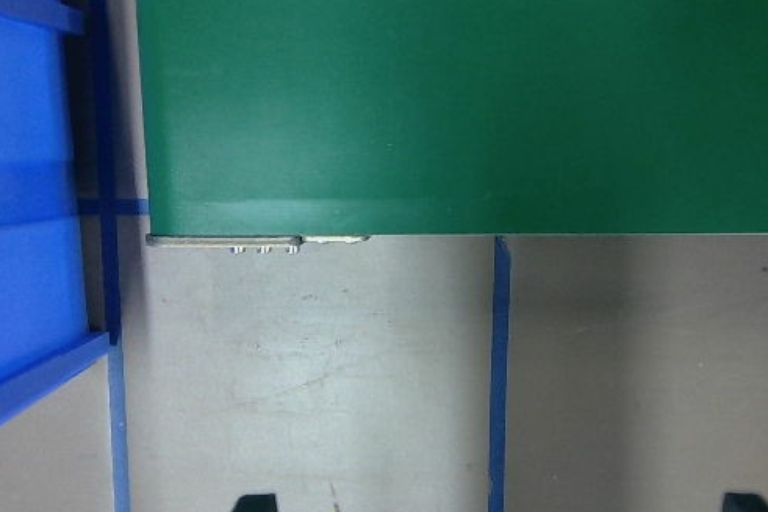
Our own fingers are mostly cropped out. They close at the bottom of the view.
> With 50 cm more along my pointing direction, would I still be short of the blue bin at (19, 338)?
no
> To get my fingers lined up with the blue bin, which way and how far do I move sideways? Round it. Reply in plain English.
Something like 23 cm left.
